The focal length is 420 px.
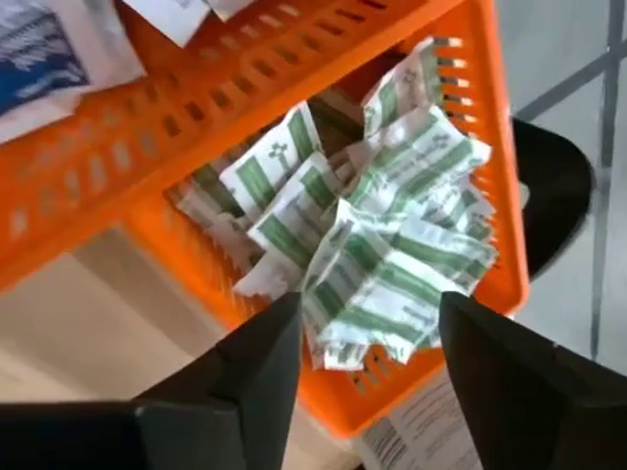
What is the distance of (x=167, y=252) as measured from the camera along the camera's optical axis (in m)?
0.110

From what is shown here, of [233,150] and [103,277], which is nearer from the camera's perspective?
[233,150]

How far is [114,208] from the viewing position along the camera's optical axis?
9.4cm

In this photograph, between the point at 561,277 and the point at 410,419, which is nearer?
the point at 410,419

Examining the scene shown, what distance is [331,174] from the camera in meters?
0.127

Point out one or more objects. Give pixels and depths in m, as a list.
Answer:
- orange tray [238,90]: 0.102 m

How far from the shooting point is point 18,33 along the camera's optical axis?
0.109 meters

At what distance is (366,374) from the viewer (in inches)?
7.66

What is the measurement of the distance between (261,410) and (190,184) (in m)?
0.070

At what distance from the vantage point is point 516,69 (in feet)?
4.188

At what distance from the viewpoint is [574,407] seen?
5.4 centimetres

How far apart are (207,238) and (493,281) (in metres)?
0.136

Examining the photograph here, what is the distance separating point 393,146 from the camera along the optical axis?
0.429ft

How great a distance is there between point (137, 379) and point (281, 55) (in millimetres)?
165

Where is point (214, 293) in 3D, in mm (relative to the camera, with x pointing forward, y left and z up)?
(123, 28, -17)

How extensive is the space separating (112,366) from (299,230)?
120 mm

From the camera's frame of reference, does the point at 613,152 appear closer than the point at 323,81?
No

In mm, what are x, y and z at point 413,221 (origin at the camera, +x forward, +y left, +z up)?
(144, -34, 5)
